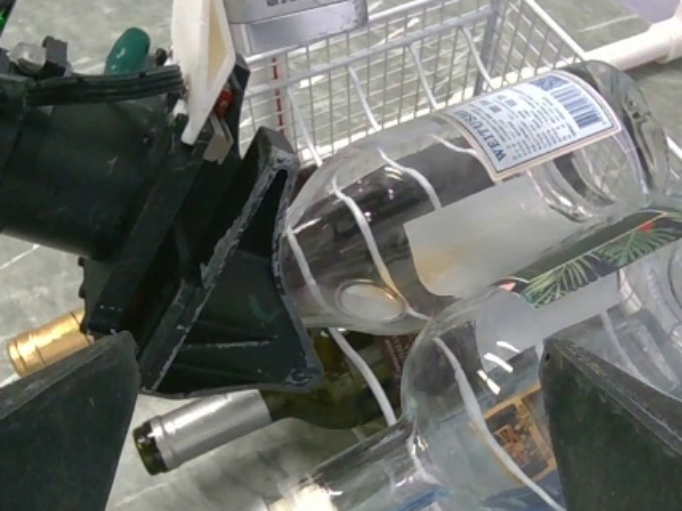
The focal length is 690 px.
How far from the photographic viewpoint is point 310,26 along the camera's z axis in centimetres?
20.3

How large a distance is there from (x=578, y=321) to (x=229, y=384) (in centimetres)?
13.4

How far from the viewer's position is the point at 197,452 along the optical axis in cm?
36.1

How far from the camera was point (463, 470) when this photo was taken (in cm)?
24.1

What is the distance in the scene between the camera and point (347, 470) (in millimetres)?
254

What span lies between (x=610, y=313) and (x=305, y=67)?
0.23 metres

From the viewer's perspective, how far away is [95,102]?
216 mm

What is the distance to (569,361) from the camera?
126 millimetres

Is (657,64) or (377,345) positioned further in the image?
(657,64)

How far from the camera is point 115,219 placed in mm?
224

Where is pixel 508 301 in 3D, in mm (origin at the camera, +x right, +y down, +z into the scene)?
(62, 17, 255)

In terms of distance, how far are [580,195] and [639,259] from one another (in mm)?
59

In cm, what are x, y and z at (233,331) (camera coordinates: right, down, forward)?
(-4.0, 2.8, 25.9)

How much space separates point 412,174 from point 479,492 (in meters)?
0.13

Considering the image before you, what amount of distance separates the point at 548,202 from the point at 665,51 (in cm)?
36.0

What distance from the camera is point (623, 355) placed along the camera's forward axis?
247 mm

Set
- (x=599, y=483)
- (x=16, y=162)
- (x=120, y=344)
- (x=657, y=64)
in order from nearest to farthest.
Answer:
(x=599, y=483) < (x=120, y=344) < (x=16, y=162) < (x=657, y=64)

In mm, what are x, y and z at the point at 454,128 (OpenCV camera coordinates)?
(48, -53, 292)

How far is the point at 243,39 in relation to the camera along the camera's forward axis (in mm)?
199

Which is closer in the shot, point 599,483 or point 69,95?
point 599,483

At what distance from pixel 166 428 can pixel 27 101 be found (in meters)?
0.20

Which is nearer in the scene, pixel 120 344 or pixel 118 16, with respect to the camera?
pixel 120 344

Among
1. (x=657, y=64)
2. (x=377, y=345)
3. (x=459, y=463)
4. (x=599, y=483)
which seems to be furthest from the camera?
(x=657, y=64)
